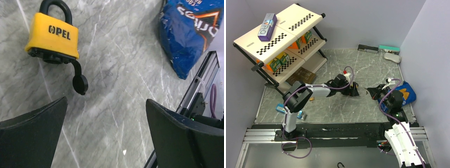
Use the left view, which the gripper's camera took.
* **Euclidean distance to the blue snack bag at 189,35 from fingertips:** 229mm.
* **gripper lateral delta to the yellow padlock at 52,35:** Left by 50mm.
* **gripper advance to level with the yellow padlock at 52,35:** 36mm.
